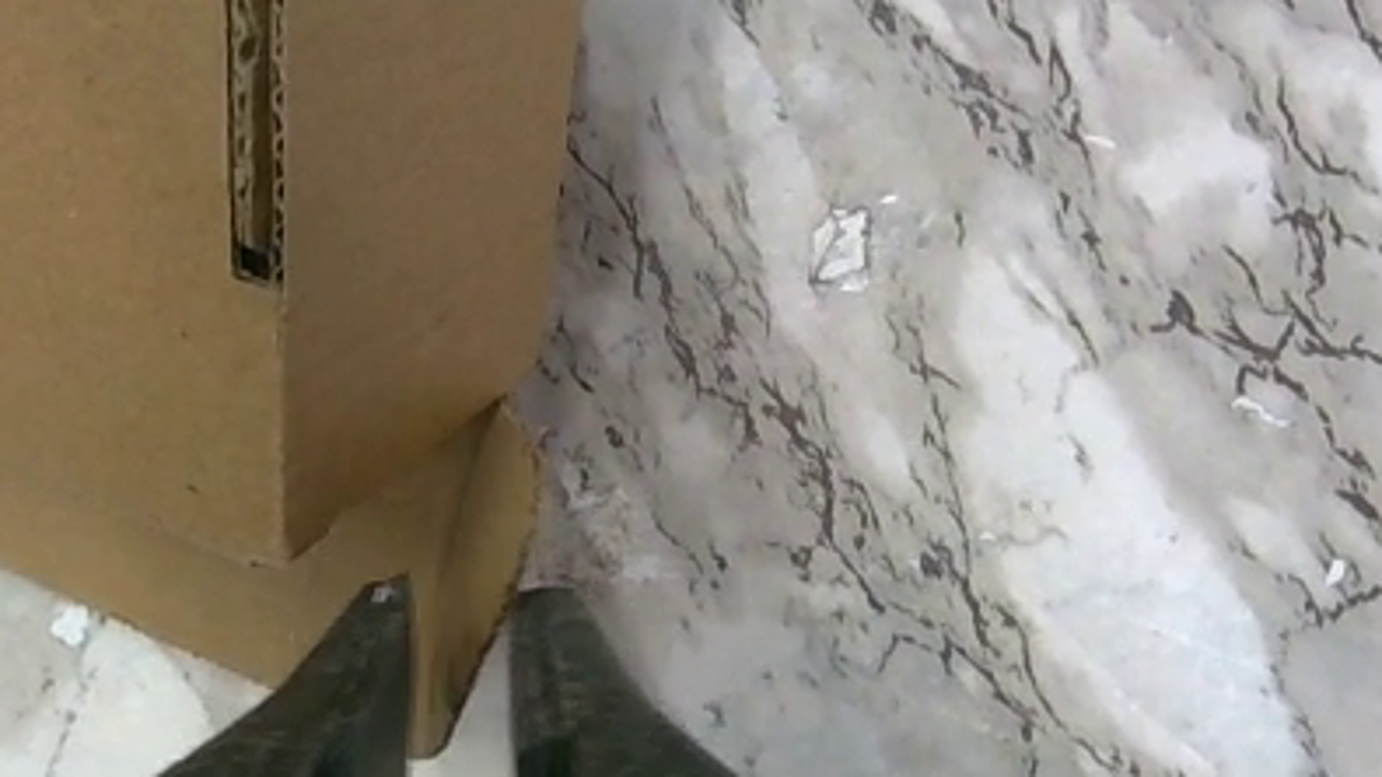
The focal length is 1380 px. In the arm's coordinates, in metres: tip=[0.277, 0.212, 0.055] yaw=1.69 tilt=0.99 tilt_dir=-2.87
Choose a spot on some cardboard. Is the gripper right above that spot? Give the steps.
Cardboard: pixel (1, 15)
Where the gripper would land: (480, 607)
Offset right in the image ≈ -0.029 m
Offset up in the image ≈ 0.051 m
Image right, in the arm's axes = (cos(yaw), sin(yaw)) = (cos(1.69), sin(1.69)) = (-0.119, 0.993)
Image up, in the arm's axes = (-sin(yaw), cos(yaw)) = (-0.993, -0.119)
Move = offset right * image right + offset up * image up = -0.029 * (-0.119, 0.993) + 0.051 * (-0.993, -0.119) = (-0.047, -0.035) m
New position = tip + move = (0.277, 0.212) + (-0.047, -0.035) = (0.230, 0.177) m
Distance to move = sqrt((-0.047)^2 + (-0.035)^2) = 0.059 m
Lined up (within 0.02 m)? 0.059 >= 0.02, so no
